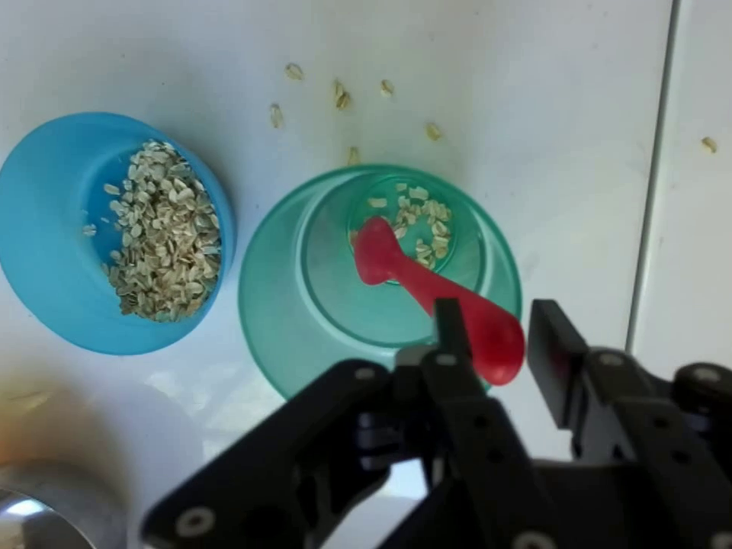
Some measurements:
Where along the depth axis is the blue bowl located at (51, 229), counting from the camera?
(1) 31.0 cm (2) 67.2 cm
1
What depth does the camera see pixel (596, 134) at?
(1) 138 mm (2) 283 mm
2
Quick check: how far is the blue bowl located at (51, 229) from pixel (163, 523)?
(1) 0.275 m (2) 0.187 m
1
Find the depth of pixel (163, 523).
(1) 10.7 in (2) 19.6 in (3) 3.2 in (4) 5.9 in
3
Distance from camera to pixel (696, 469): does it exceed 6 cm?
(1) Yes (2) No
1
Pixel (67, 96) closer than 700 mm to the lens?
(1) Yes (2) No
1
